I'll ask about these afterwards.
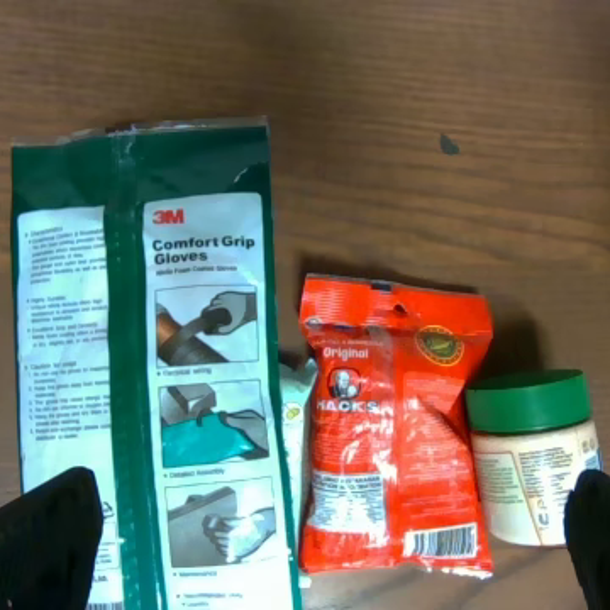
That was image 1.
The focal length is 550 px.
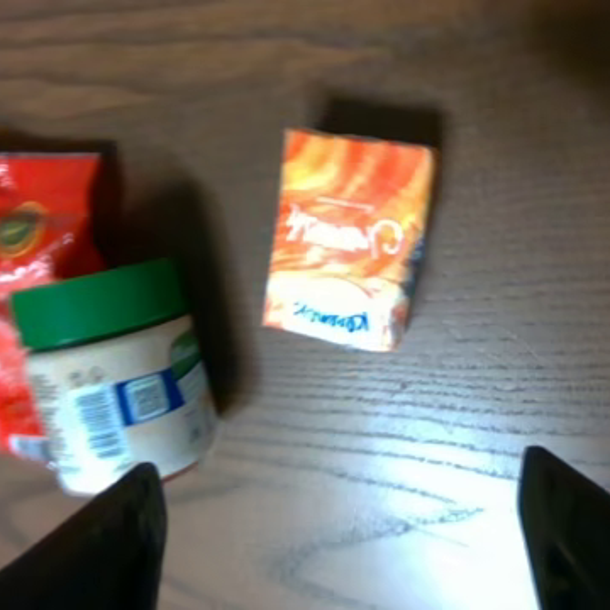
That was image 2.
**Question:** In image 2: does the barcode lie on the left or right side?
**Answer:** left

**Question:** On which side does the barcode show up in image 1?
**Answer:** right

